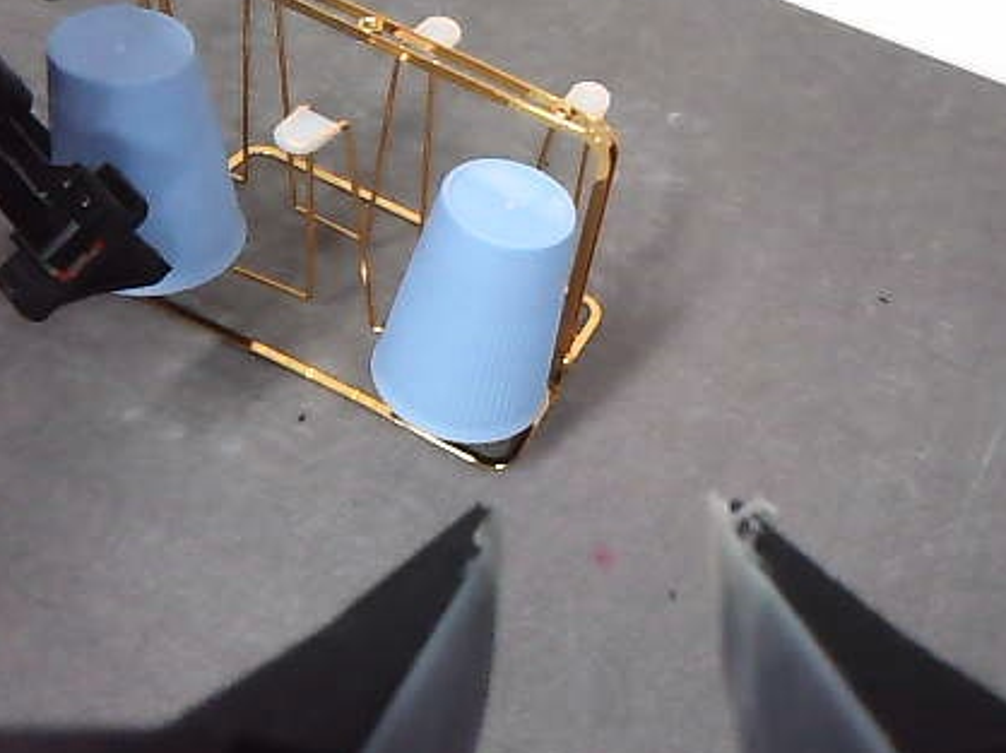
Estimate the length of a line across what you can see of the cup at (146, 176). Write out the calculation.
True size ≈ 12.3 cm
Edge pixels: (95, 7), (182, 290)
Apparent size = √((182 - 95)² + (290 - 7)²) = 296 px
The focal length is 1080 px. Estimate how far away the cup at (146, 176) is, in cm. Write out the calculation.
Depth = focal length × true size / apparent size = 1080 × 12.3 / 296 = 44.9 cm
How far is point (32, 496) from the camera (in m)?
0.46
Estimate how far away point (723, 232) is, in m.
0.66
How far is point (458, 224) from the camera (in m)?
0.42
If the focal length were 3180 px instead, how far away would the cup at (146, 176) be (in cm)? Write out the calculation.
Depth = focal length × true size / apparent size = 3180 × 12.3 / 296 = 132.1 cm
